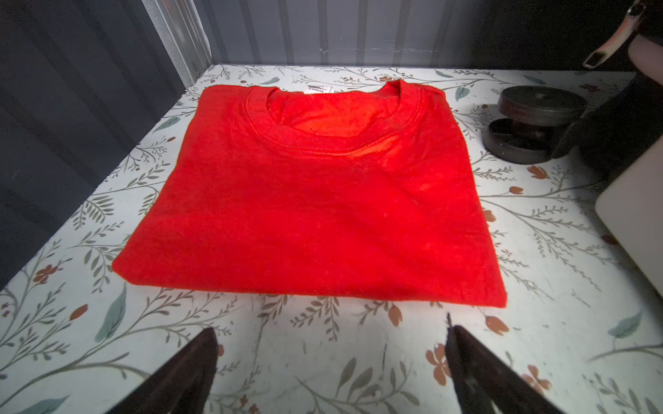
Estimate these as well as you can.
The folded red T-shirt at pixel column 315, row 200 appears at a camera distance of 16.6 cm.
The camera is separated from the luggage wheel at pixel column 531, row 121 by 18.0 cm.
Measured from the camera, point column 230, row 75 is 33.0 cm away.
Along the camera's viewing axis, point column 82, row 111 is 24.2 cm out.
